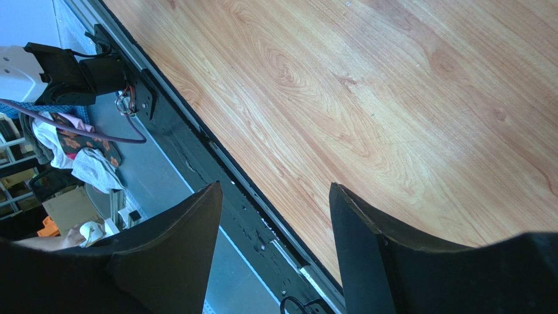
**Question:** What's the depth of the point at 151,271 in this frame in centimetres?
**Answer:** Around 6.8 centimetres.

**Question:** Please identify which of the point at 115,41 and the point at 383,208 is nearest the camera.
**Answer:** The point at 383,208.

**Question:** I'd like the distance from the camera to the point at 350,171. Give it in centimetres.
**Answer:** Around 28.0 centimetres.

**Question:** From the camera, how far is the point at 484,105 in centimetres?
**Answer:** Around 18.6 centimetres.

